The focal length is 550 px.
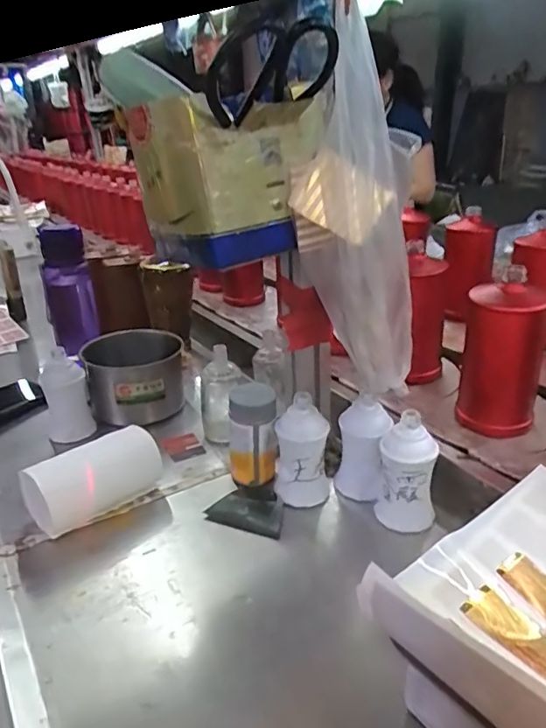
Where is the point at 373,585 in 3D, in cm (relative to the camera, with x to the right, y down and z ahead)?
(6.0, 13.2, 32.6)

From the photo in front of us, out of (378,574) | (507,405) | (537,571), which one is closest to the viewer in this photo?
(378,574)

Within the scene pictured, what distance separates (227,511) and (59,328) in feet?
2.038

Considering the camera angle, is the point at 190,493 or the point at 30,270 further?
the point at 30,270

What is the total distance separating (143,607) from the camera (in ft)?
1.522

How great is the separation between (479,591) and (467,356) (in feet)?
1.051

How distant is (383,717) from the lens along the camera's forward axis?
37.8 cm

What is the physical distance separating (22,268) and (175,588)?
1.355 m

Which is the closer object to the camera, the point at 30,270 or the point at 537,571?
the point at 537,571

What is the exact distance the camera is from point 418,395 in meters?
0.743

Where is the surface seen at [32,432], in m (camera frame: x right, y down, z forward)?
(-0.332, 0.095, 0.756)

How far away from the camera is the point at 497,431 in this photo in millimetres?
645

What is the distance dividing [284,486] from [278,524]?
44 millimetres

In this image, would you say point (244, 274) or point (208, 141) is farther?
point (244, 274)

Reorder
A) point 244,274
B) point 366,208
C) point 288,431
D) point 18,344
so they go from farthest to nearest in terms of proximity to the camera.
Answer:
1. point 244,274
2. point 18,344
3. point 288,431
4. point 366,208

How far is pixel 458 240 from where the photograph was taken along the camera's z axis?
3.050 ft

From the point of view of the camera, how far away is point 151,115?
436 mm

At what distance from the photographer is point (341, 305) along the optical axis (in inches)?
20.96

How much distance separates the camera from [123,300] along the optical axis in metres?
0.999

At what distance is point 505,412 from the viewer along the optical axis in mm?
642

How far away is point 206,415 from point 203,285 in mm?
544

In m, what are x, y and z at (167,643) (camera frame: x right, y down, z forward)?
(-0.083, 0.220, 0.430)

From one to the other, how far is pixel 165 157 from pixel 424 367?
1.505 ft
